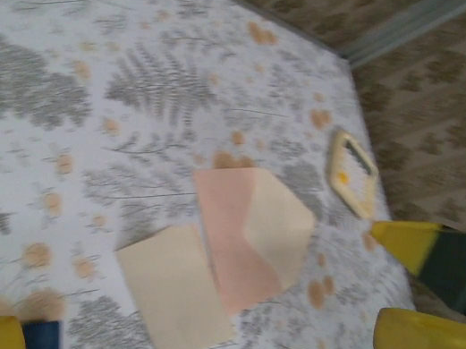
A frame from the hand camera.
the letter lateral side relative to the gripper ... Left.
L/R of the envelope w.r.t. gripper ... Right.
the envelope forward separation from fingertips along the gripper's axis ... 28.1 cm.
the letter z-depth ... 31.6 cm.
